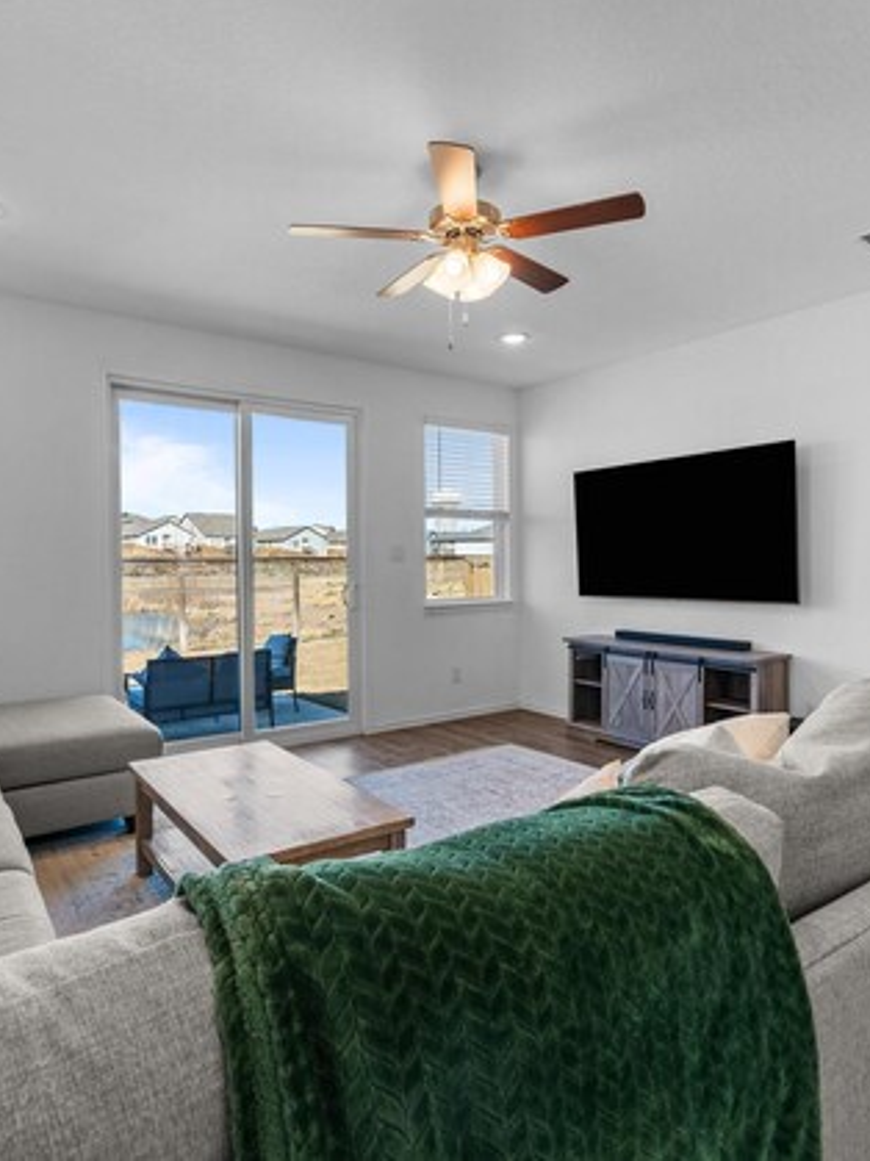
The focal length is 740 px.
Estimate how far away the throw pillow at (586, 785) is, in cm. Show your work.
Edges: (555, 803), (624, 768)
Actual size ≈ 13.2 cm
Size in the image = √((624 - 555)² + (803 - 768)²) = 77 px
Distance = focal length × actual size / size in the image = 740 × 13.2 / 77 = 126.9 cm
